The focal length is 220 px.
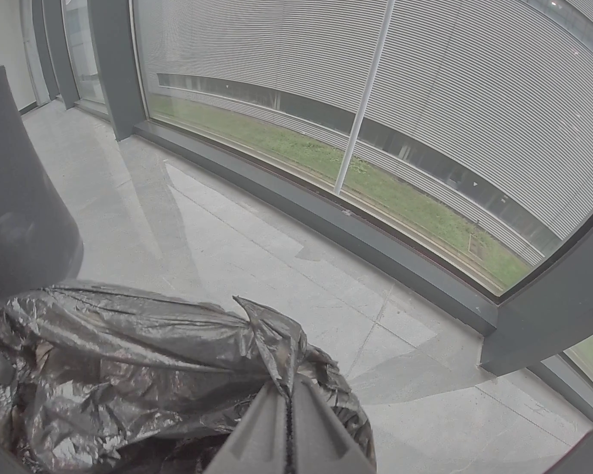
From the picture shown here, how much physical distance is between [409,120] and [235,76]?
0.442 meters

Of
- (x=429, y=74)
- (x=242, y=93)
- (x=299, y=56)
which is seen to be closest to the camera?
(x=429, y=74)

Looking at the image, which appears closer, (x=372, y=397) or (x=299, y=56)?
(x=372, y=397)

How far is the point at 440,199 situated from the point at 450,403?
0.399 m

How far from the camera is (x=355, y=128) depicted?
1.438 feet

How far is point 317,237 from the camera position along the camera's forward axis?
1.744ft

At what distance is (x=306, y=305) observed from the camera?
0.409 meters

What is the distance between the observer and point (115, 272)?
387mm

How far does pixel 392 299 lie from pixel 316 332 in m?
0.185

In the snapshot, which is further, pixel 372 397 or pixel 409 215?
pixel 409 215

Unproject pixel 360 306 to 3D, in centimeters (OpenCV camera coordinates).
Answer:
(12.8, 13.7, 42.2)

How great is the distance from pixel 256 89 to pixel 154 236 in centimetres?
43.9

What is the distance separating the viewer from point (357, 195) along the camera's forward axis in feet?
1.733

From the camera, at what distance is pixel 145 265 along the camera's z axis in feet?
1.350

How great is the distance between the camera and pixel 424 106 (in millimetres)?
341

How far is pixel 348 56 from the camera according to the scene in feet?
1.169

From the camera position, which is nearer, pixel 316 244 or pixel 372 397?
pixel 372 397

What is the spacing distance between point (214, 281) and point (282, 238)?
7.16 inches

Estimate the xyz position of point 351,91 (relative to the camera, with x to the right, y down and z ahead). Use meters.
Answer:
(0.110, -0.290, 0.398)

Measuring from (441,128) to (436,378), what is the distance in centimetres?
46.1

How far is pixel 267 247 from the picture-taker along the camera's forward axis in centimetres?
49.0

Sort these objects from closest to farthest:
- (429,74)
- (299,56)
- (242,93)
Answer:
1. (429,74)
2. (299,56)
3. (242,93)

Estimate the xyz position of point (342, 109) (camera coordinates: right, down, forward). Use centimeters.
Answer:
(9.7, -26.5, 43.1)
